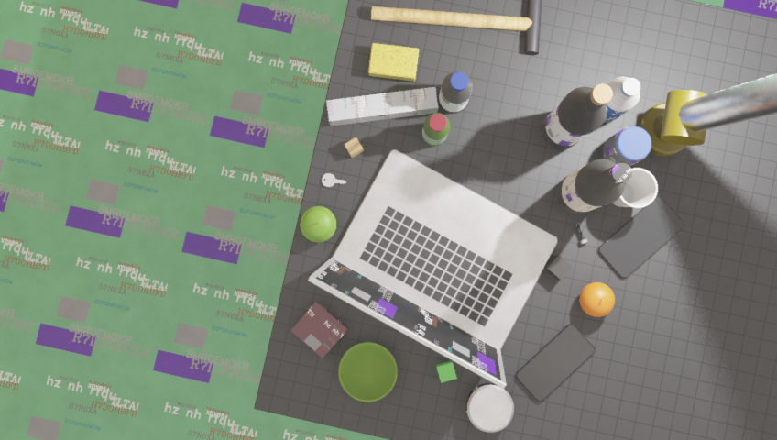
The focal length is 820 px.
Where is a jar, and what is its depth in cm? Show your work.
Location: (628, 146)
Edges: (617, 133), (637, 163)
Apparent size = √((637 − 617)² + (163 − 133)²) = 36 px
Physical size ≈ 6.3 cm
Distance = focal length × physical size ÷ apparent size = 820 × 6.3 ÷ 36 = 143.5 cm
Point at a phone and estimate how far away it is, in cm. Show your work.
Location: (554, 362)
Edges: (526, 389), (583, 336)
Apparent size = √((583 − 526)² + (389 − 336)²) = 78 px
Physical size ≈ 14.4 cm
Distance = focal length × physical size ÷ apparent size = 820 × 14.4 ÷ 78 = 151.4 cm
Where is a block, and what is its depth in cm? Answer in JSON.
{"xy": [558, 267], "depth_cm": 150.8}
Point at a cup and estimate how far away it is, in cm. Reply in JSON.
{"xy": [639, 190], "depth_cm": 152.0}
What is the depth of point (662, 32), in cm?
157.2
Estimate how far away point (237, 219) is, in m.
2.309
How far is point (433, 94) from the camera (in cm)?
151.7
